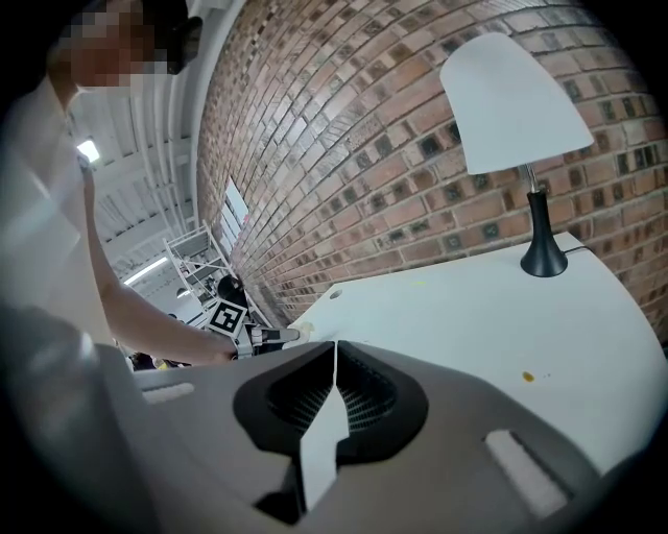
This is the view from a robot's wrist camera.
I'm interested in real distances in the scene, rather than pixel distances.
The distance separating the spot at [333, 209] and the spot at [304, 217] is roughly 0.166 metres.
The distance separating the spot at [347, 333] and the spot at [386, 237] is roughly 0.306 metres.
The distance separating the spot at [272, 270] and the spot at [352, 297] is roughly 0.805 metres.
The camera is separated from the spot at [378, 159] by 0.367 metres.
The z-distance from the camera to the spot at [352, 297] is 0.509 metres.
